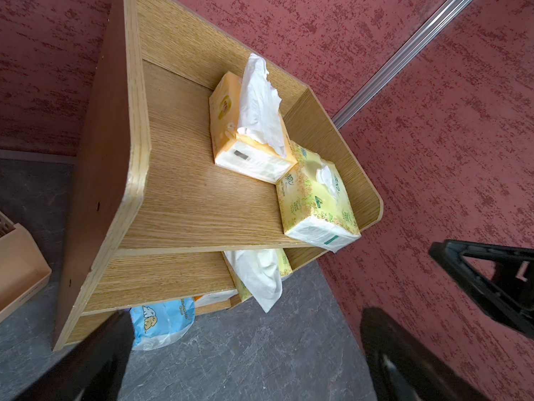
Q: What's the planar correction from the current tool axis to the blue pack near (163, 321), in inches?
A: Left 5.5 in; down 11.0 in
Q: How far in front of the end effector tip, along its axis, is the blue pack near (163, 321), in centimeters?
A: Roughly 19.7 cm
